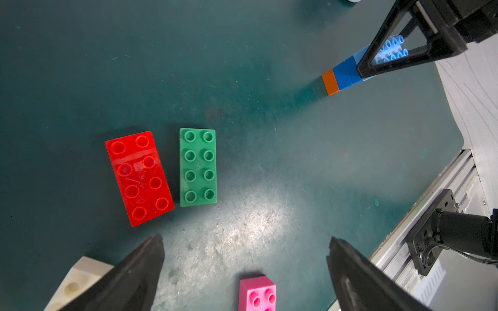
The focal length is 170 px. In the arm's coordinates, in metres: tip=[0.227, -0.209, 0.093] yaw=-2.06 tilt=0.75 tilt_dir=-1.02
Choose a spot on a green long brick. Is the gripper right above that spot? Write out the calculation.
Green long brick: at (198, 167)
Where the gripper would land: (210, 220)
Offset right in the picture ≈ -0.016 m
Offset up in the picture ≈ 0.047 m
Picture right, in the arm's axes = (cos(yaw), sin(yaw)) = (cos(-2.06), sin(-2.06)) = (-0.470, -0.883)
Picture up, in the arm's axes = (-sin(yaw), cos(yaw)) = (0.883, -0.470)
Move = offset right * picture right + offset up * picture up = -0.016 * (-0.470, -0.883) + 0.047 * (0.883, -0.470) = (0.049, -0.008) m
New position = tip + move = (0.227, -0.209) + (0.049, -0.008) = (0.276, -0.217) m
Distance to move = sqrt(0.049^2 + (-0.008)^2) = 0.050 m
Lined up (within 0.02 m)? 0.050 >= 0.02, so no
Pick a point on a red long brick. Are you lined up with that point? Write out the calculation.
Red long brick: at (140, 178)
Where the gripper would land: (210, 220)
Offset right in the picture ≈ -0.060 m
Offset up in the picture ≈ 0.037 m
Picture right, in the arm's axes = (cos(yaw), sin(yaw)) = (cos(-2.06), sin(-2.06)) = (-0.470, -0.883)
Picture up, in the arm's axes = (-sin(yaw), cos(yaw)) = (0.883, -0.470)
Move = offset right * picture right + offset up * picture up = -0.060 * (-0.470, -0.883) + 0.037 * (0.883, -0.470) = (0.061, 0.036) m
New position = tip + move = (0.227, -0.209) + (0.061, 0.036) = (0.288, -0.173) m
Distance to move = sqrt(0.061^2 + 0.036^2) = 0.071 m
Lined up (within 0.02 m)? 0.071 >= 0.02, so no
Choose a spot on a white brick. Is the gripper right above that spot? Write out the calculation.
White brick: at (78, 280)
Where the gripper would land: (210, 220)
Offset right in the picture ≈ -0.089 m
Offset up in the picture ≈ -0.024 m
Picture right, in the arm's axes = (cos(yaw), sin(yaw)) = (cos(-2.06), sin(-2.06)) = (-0.470, -0.883)
Picture up, in the arm's axes = (-sin(yaw), cos(yaw)) = (0.883, -0.470)
Move = offset right * picture right + offset up * picture up = -0.089 * (-0.470, -0.883) + (-0.024) * (0.883, -0.470) = (0.021, 0.090) m
New position = tip + move = (0.227, -0.209) + (0.021, 0.090) = (0.248, -0.119) m
Distance to move = sqrt(0.021^2 + 0.090^2) = 0.092 m
Lined up (within 0.02 m)? 0.092 >= 0.02, so no
